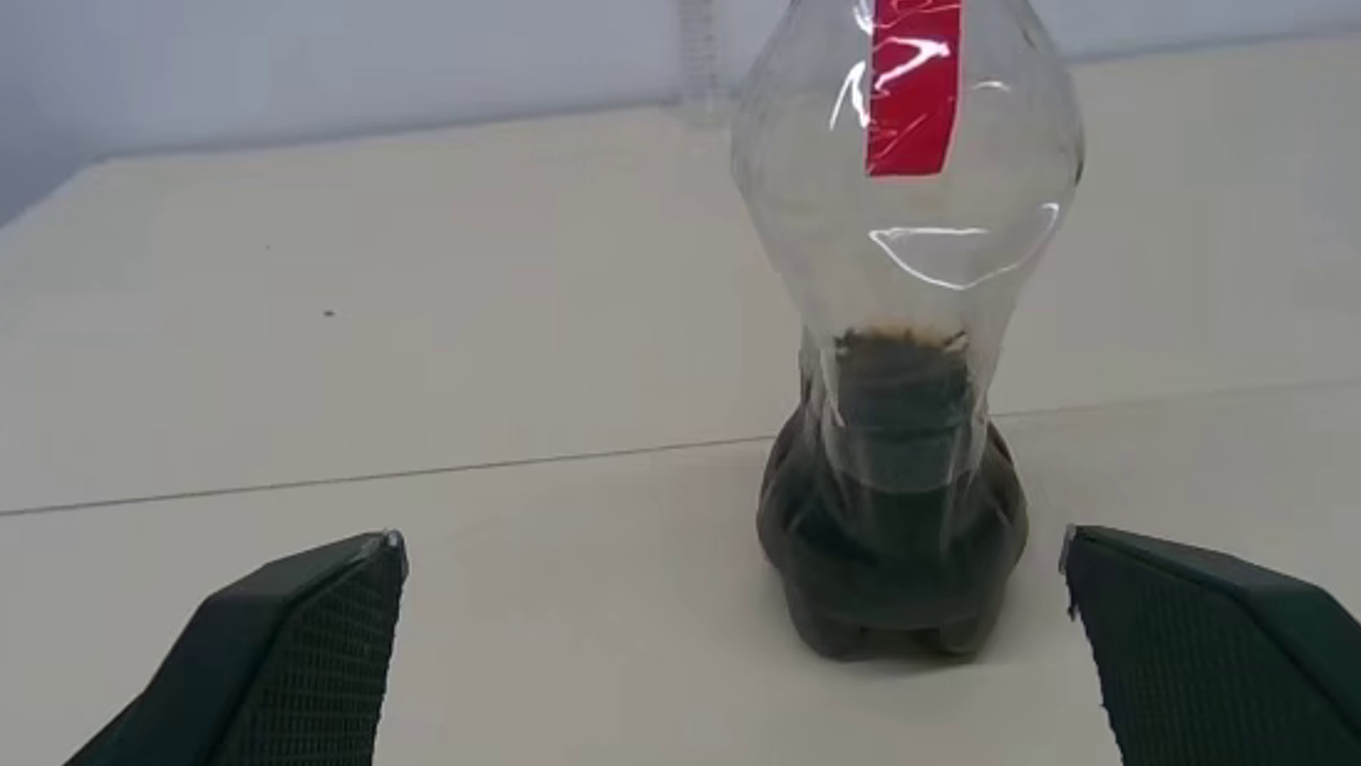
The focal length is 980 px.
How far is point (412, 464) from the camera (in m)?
0.269
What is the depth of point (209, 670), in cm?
6.8
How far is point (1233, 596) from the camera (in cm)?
7.5
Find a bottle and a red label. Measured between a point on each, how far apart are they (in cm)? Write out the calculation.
Bottle: pixel (911, 130), depth ~ 13.9 cm
Red label: pixel (916, 45), depth ~ 13.6 cm
Gap in the image plane ~ 1.1 cm
Depth gap = 13.9 - 13.6 = 0.3 cm
Distance = sqrt(gap in the image plane**2 + depth gap**2) = sqrt(1.1**2 + 0.3**2) = 1.1 cm
